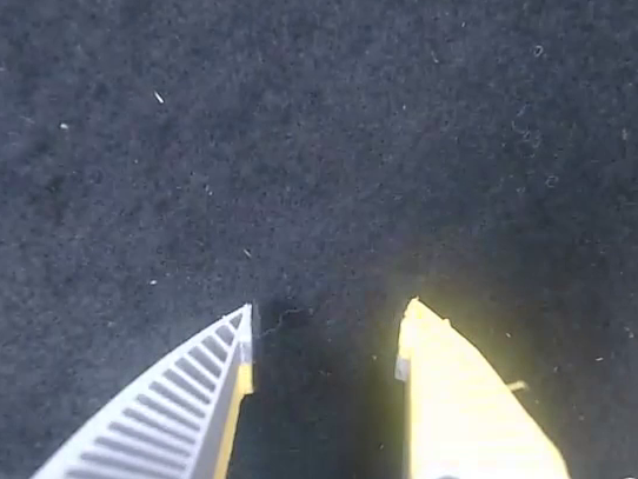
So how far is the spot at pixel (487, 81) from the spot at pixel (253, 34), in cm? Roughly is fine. 6 centimeters
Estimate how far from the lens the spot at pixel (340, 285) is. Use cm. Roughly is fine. 14 centimeters
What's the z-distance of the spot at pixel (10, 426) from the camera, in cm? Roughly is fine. 13 centimeters
